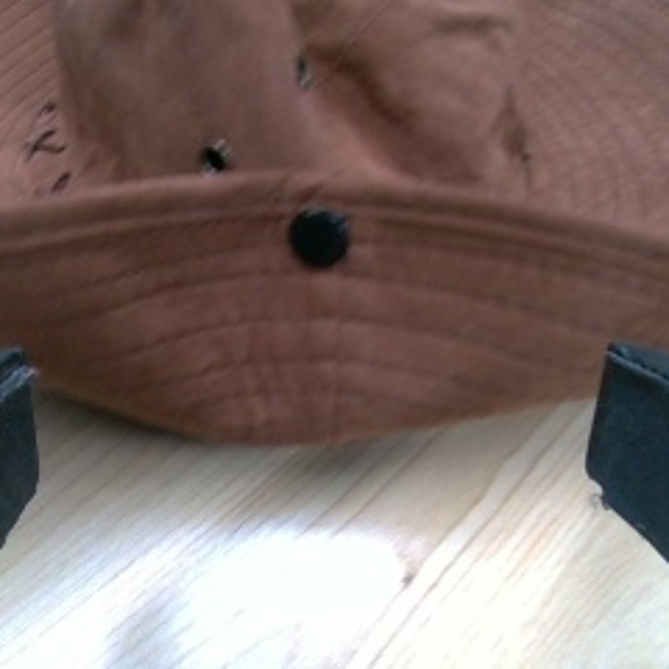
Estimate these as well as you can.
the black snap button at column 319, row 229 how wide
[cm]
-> 1.1 cm.
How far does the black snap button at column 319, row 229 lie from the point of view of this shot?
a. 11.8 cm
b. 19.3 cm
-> a.
